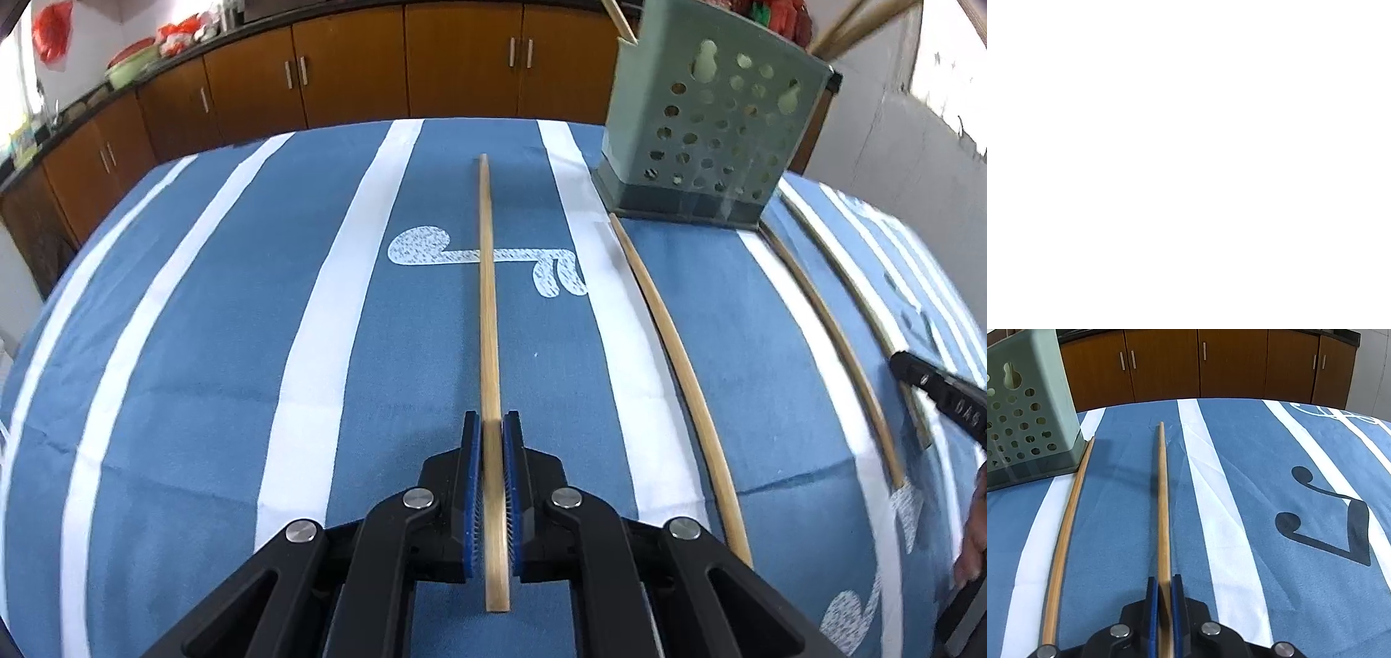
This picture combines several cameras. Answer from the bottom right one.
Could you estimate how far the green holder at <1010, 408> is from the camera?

Looks like 15.2 cm.

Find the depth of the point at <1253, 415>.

The camera is 29.9 cm from the point at <1253, 415>.

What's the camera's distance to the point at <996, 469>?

Around 18.8 cm.

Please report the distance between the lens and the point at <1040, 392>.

Close to 15.2 cm.

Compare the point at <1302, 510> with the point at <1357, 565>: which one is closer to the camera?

Pretty sure it's the point at <1357, 565>.

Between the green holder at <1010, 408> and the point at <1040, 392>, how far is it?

~3.4 cm

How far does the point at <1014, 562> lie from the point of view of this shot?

13.5 cm.

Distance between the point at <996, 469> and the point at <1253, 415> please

Roughly 31.4 cm.

